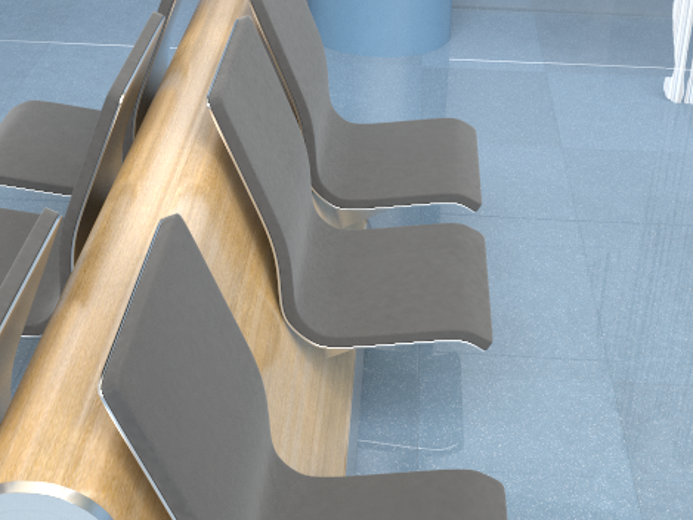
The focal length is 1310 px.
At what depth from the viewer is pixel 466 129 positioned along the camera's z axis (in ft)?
12.0

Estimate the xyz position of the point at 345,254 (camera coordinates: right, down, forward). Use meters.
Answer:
(0.00, -0.01, 3.04)

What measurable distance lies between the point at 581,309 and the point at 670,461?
2.30 ft

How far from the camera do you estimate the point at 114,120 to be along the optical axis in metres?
2.52

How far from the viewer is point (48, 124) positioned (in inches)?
142

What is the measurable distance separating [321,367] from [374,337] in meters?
0.24

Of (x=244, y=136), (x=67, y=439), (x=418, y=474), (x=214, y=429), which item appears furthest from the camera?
(x=244, y=136)

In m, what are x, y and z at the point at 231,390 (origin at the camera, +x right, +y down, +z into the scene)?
(-0.18, 0.20, 2.03)

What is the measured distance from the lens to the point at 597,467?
2958 millimetres

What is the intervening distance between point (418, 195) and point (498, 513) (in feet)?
4.03

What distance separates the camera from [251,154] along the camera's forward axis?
2574 mm

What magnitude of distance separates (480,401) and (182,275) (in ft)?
4.50

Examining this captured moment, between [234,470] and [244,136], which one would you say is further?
[244,136]

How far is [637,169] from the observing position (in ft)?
14.5

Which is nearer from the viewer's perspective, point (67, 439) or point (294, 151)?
point (67, 439)

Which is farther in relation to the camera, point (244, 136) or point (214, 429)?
point (244, 136)

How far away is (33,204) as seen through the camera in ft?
13.5

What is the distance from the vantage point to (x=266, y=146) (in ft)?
8.85

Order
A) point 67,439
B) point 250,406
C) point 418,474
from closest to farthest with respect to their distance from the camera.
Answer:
1. point 67,439
2. point 250,406
3. point 418,474

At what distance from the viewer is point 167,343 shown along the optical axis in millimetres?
1843

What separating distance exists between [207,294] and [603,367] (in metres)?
1.56

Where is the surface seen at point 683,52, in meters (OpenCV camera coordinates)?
(1.25, -0.77, 4.87)

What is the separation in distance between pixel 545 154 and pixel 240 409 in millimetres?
2688
